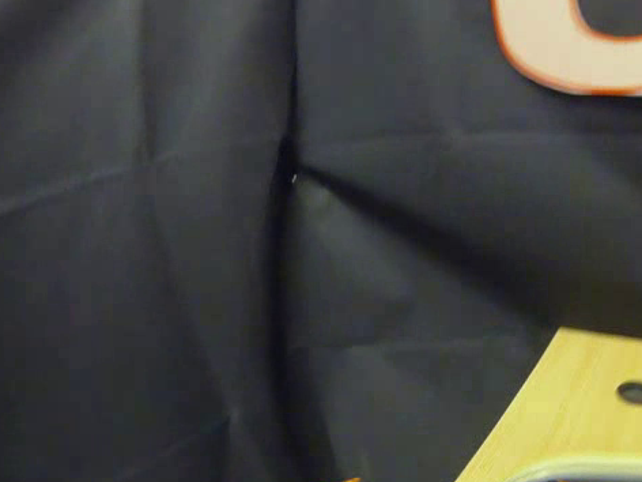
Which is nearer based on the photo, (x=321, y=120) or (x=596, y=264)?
(x=596, y=264)

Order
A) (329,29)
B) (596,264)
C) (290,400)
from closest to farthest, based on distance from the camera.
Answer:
(596,264) → (329,29) → (290,400)

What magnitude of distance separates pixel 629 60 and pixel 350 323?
1.915 ft

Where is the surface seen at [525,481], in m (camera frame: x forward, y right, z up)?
(0.238, 0.135, -0.194)

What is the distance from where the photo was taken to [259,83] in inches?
25.93

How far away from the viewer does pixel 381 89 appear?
58.0cm

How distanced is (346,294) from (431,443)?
324 mm

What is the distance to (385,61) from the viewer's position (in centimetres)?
56.0

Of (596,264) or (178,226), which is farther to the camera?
(178,226)

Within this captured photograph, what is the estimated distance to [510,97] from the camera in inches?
18.47

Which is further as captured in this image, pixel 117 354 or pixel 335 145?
pixel 335 145

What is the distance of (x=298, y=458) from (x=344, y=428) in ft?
0.407

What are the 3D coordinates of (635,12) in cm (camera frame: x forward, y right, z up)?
(32.4, 30.4, 30.8)

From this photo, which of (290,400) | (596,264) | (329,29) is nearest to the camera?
(596,264)

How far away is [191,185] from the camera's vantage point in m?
0.611

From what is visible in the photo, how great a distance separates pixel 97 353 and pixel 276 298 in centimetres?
32.1

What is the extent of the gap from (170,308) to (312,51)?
1.554 ft

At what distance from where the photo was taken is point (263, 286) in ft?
2.318

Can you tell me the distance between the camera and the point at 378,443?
27.60 inches

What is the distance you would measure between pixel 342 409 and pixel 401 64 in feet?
2.097

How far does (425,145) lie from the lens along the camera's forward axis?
0.570 meters

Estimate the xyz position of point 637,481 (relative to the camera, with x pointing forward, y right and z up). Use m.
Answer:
(0.208, 0.220, -0.200)

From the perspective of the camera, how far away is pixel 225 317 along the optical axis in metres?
0.655
